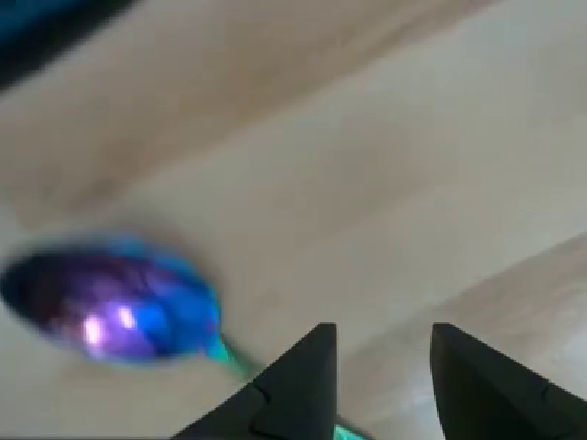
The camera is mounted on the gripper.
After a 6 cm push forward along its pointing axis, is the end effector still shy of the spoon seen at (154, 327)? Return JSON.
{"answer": false}

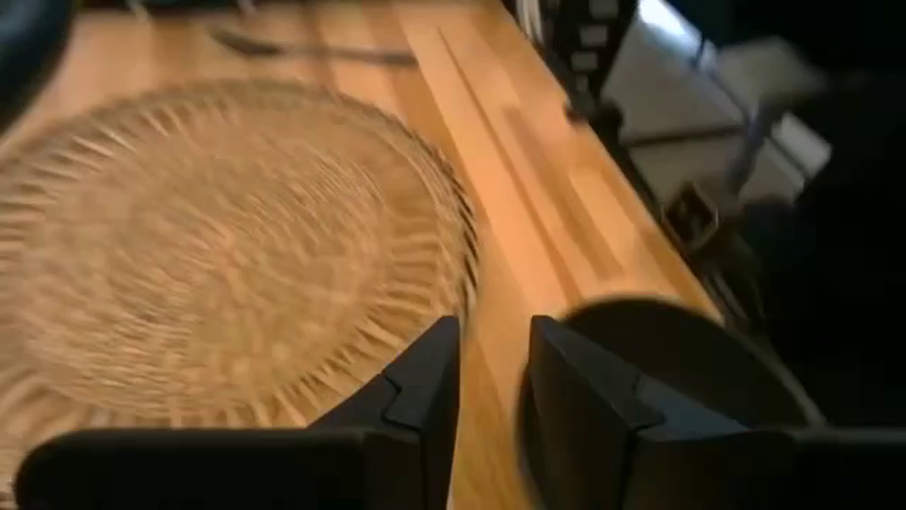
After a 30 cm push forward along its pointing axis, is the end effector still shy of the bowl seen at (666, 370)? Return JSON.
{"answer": false}

